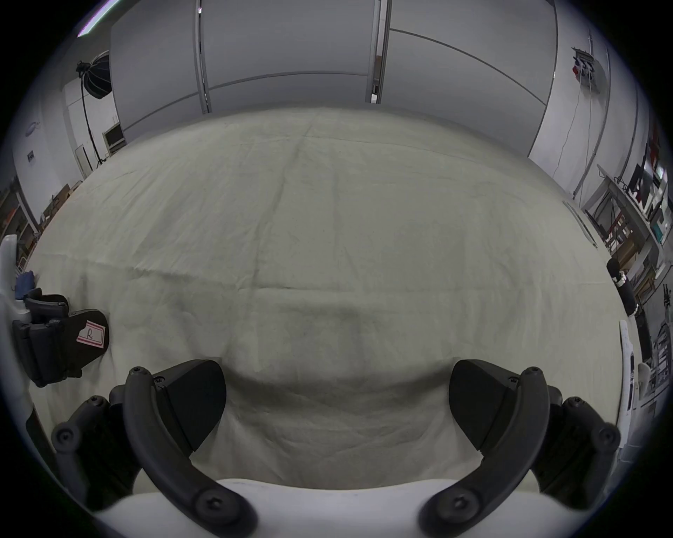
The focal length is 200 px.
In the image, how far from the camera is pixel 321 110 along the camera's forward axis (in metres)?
0.356

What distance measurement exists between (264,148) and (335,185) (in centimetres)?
11.5

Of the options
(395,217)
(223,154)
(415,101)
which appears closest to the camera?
(395,217)

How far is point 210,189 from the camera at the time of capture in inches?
5.54

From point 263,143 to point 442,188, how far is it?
0.203m

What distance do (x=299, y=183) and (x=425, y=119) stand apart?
1.773ft

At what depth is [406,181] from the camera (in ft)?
0.513

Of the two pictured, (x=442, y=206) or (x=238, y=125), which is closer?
(x=442, y=206)

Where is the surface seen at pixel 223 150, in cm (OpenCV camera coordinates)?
(-14.0, -14.9, 19.4)

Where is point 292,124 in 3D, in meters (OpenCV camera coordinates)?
(-0.070, -0.231, 0.258)

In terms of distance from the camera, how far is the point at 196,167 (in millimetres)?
169

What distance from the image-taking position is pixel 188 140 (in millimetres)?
249

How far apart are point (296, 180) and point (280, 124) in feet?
0.667

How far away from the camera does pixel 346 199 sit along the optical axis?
0.137 m

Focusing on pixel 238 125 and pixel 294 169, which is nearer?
pixel 294 169

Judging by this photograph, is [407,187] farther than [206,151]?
No

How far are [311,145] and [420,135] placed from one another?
0.204 metres

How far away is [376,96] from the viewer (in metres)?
0.778

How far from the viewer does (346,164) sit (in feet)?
0.541

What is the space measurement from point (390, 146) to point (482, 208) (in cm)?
13.0

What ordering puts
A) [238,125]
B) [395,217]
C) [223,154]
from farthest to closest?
[238,125], [223,154], [395,217]

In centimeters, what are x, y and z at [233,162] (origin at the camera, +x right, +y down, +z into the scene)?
(-10.5, -10.9, 16.7)

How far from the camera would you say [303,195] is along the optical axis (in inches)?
5.41
